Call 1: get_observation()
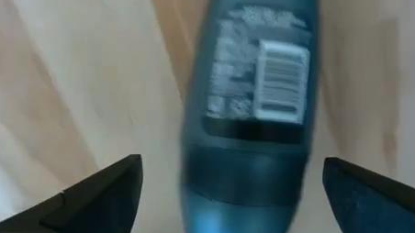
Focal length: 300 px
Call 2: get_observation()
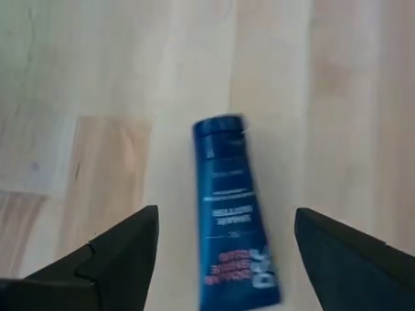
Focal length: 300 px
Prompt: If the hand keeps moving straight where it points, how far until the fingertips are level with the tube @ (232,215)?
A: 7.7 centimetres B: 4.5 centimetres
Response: B

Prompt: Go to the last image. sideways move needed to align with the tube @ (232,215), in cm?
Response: 0.7 centimetres right

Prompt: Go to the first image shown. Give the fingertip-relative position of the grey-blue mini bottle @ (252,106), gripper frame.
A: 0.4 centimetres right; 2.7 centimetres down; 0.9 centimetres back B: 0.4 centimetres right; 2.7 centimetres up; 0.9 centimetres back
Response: B

